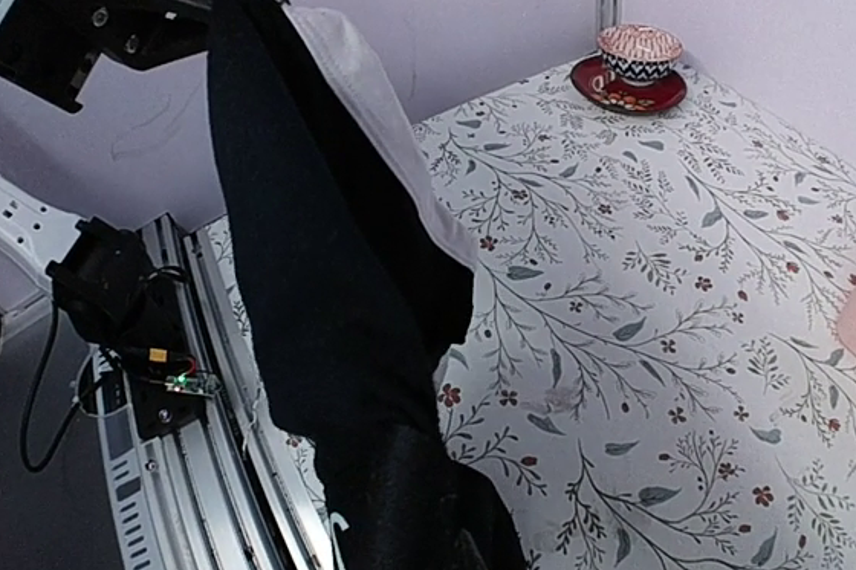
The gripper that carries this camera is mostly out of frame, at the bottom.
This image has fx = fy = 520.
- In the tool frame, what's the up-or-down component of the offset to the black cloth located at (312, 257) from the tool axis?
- up by 1.6 in
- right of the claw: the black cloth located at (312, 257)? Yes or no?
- no
